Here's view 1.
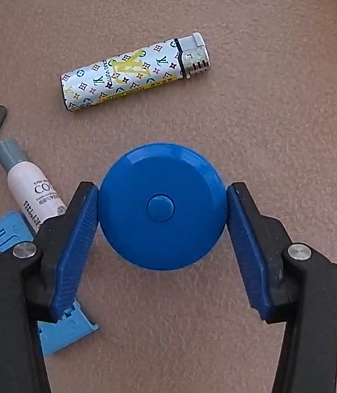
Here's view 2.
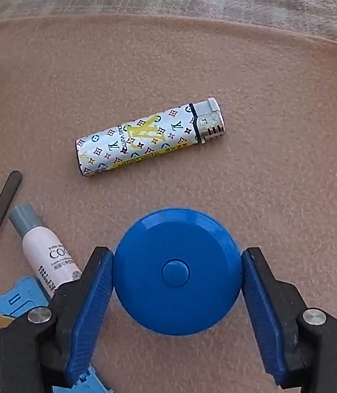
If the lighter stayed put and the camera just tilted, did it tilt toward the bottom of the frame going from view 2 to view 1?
yes
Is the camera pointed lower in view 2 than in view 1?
no
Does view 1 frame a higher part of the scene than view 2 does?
no
